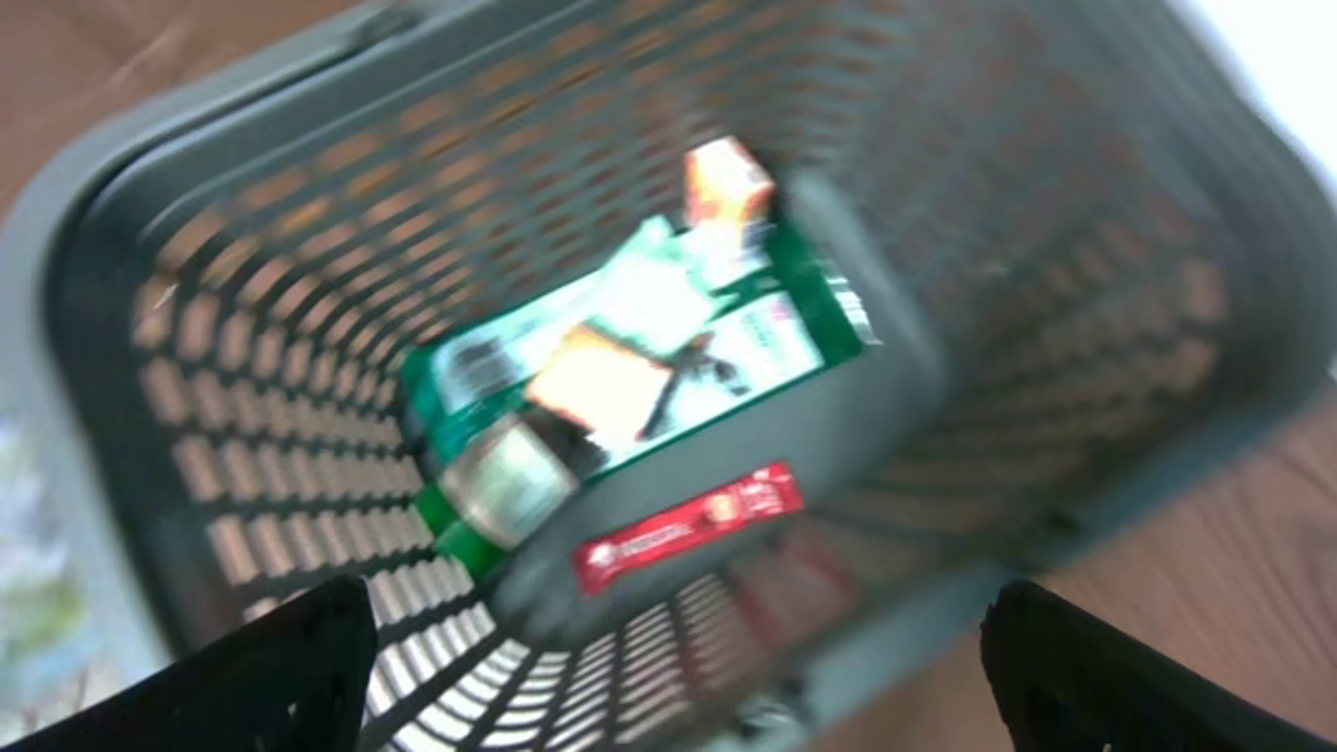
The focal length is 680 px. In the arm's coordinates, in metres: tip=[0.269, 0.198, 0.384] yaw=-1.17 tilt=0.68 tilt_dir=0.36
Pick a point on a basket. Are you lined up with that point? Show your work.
Basket: at (1045, 272)
Where the gripper would land, going straight down: (653, 550)
Error right in the image ≈ 0.209 m
Error up in the image ≈ 0.150 m
Image right, in the arm's axes = (cos(yaw), sin(yaw)) = (cos(-1.17), sin(-1.17)) = (0.390, -0.921)
Image up, in the arm's axes = (-sin(yaw), cos(yaw)) = (0.921, 0.390)
Move = error right · image right + error up · image up = 0.209 · (0.390, -0.921) + 0.150 · (0.921, 0.390) = (0.220, -0.134) m
Target = tip + move = (0.269, 0.198) + (0.220, -0.134) = (0.489, 0.064) m
Distance to move = √(0.220² + (-0.134)²) = 0.258 m
Lined up (within 0.02 m)? 0.258 ≥ 0.02, so no
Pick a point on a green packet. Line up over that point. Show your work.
Green packet: at (794, 345)
Where the gripper would land, going straight down: (653, 550)
Error right in the image ≈ 0.098 m
Error up in the image ≈ 0.142 m
Image right, in the arm's axes = (cos(yaw), sin(yaw)) = (cos(-1.17), sin(-1.17)) = (0.390, -0.921)
Image up, in the arm's axes = (-sin(yaw), cos(yaw)) = (0.921, 0.390)
Move = error right · image right + error up · image up = 0.098 · (0.390, -0.921) + 0.142 · (0.921, 0.390) = (0.169, -0.035) m
Target = tip + move = (0.269, 0.198) + (0.169, -0.035) = (0.438, 0.163) m
Distance to move = √(0.169² + (-0.035)²) = 0.173 m
Lined up before moving (within 0.02 m)? 0.173 ≥ 0.02, so no
